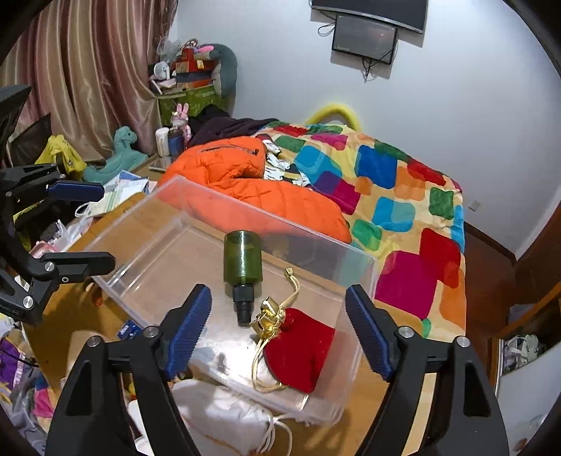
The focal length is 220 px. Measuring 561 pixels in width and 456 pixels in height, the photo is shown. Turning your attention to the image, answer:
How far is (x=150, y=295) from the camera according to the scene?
0.212 m

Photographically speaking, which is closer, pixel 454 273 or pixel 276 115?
pixel 454 273

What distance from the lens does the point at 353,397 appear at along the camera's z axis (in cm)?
16.5

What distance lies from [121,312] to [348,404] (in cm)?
26.5

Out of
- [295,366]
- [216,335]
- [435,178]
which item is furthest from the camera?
[435,178]

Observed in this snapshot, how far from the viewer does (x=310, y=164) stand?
0.656 metres

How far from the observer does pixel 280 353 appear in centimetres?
17.1

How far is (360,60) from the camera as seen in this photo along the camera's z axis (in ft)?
3.309

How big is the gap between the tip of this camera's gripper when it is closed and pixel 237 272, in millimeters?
94

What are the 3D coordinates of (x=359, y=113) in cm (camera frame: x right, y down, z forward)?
(58.7, -84.5, 128.0)

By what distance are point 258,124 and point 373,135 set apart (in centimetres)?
95.6

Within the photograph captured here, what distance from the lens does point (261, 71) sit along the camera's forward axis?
134.1cm

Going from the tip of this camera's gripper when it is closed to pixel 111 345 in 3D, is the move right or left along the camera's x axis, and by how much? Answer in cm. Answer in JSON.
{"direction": "left", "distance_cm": 6.7}

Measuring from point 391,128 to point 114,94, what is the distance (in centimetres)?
214.8

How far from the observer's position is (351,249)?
209 millimetres

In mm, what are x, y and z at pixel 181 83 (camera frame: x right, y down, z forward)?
(-733, -1149, 1257)

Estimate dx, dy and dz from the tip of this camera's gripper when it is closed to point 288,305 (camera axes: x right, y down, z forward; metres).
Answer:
(0.012, 0.044, 0.104)

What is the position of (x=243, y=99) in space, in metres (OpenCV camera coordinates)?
(-0.280, -1.131, 1.568)

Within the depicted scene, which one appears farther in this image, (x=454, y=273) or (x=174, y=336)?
(x=454, y=273)

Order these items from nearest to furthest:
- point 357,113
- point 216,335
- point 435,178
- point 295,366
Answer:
point 295,366, point 216,335, point 435,178, point 357,113

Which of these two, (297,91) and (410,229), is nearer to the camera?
(410,229)

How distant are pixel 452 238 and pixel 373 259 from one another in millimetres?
481

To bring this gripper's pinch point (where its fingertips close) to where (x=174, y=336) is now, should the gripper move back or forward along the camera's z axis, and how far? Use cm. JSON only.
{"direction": "back", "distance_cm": 5.9}

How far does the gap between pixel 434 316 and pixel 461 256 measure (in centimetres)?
22.2

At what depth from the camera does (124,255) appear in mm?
202

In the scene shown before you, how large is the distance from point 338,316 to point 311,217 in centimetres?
19.7

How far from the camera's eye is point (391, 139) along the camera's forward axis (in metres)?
1.294
